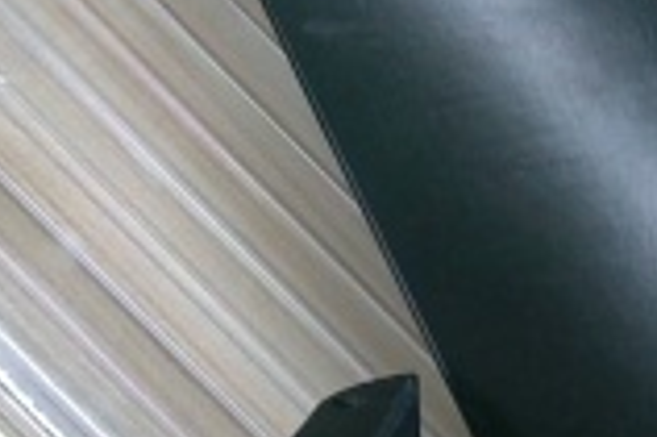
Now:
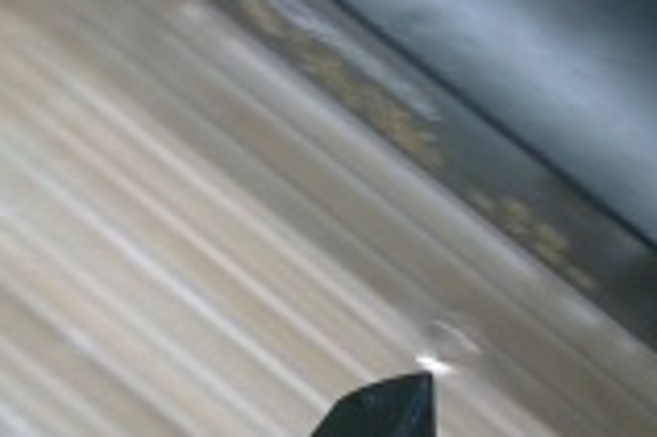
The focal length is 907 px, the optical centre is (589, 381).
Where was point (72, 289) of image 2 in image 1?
[68, 182]
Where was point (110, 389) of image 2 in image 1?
[100, 300]
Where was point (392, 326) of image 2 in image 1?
hidden
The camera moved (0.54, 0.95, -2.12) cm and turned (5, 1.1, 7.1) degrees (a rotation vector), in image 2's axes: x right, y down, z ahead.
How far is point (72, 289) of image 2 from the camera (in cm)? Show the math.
In image 1: (68, 182)
Lens distortion: small
Without the rotation = (68, 182) rotated by (-5, -1.1, -7.1) degrees = (35, 328)
Disparity in y = 328 - 289 = 39 px
Pixels from centre = 328 - 381 = -53 px
Depth = (focal length * move down - pixels from centre * move ahead) / disparity = (907 * 0.95 - (-53) * (-2.12)) / 39 = (861.65 - 112.36) / 39 = 749.29 / 39 = 19.2 cm
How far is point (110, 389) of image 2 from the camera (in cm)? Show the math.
In image 1: (100, 300)
Lens distortion: small
Without the rotation = (100, 300) rotated by (-5, -1.1, -7.1) degrees = (76, 441)
Disparity in y = 441 - 389 = 52 px
Pixels from centre = 441 - 381 = 60 px
Depth = (focal length * move down - pixels from centre * move ahead) / disparity = (907 * 0.95 - 60 * (-2.12)) / 52 = (861.65 - (-127.2)) / 52 = 988.85 / 52 = 19.0 cm
